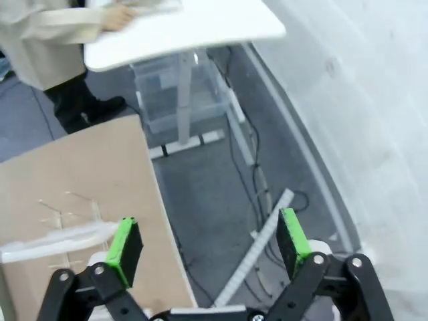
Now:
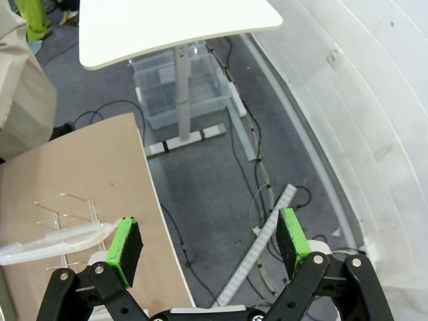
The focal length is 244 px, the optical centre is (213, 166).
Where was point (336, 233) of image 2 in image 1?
[333, 237]
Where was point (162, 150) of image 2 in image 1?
[161, 154]
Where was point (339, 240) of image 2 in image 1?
[336, 244]
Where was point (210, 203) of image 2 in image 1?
[208, 208]
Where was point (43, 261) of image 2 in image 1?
[45, 259]
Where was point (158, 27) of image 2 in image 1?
[162, 32]
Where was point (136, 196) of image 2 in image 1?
[139, 196]
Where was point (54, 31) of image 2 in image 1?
hidden
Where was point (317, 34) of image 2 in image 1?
[316, 42]
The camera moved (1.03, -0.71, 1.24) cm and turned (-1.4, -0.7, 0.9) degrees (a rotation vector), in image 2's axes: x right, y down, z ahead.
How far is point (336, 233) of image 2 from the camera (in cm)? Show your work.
Match in image 1: (333, 237)
Lens distortion: too large to triangulate
Depth by eye ≈ 133.7 cm
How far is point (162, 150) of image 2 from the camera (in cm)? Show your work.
Match in image 1: (161, 154)
Lens distortion: small
With the camera's turn undone = (161, 154) rotated by (1.4, 0.7, -0.9) degrees = (164, 149)
Disparity in x = 164 - 162 = 2 px, too small to triangulate
Depth by eye ≈ 141.0 cm
